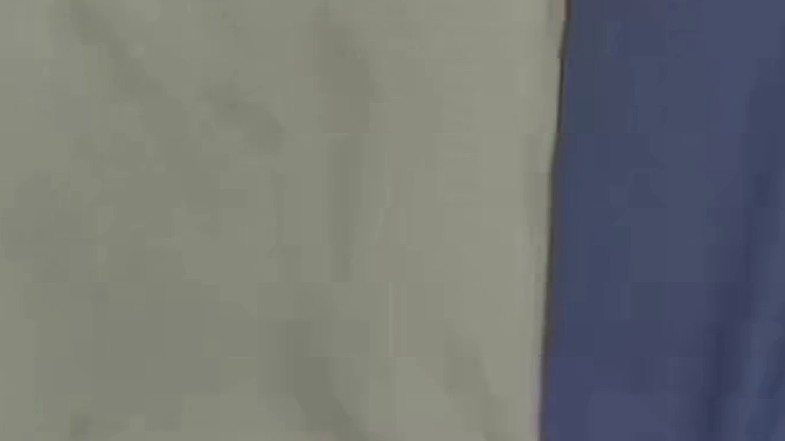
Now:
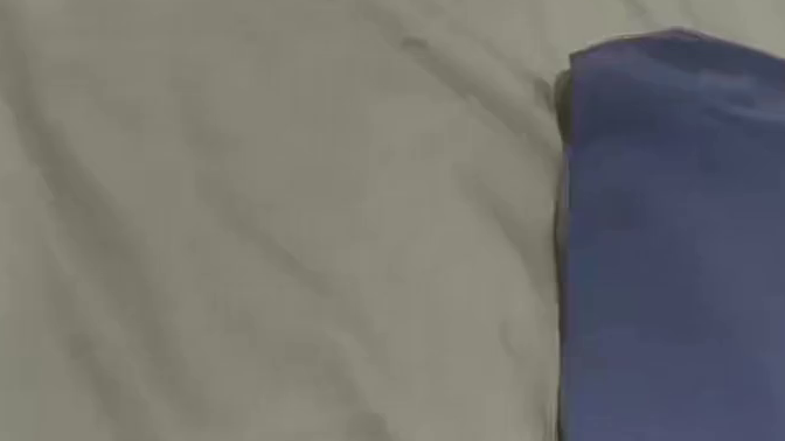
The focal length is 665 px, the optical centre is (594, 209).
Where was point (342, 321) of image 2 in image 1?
out of view
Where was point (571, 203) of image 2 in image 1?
out of view
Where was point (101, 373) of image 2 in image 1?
out of view
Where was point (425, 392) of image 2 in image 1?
out of view
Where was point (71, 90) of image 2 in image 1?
out of view
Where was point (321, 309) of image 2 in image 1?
out of view
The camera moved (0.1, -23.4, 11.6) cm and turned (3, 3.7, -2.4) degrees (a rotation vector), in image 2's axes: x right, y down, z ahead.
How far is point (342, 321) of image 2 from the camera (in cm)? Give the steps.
Match in image 1: out of view, so can't triangulate
Depth ≈ 17.7 cm
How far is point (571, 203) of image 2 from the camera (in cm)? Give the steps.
Match in image 1: out of view, so can't triangulate
Depth ≈ 20.2 cm
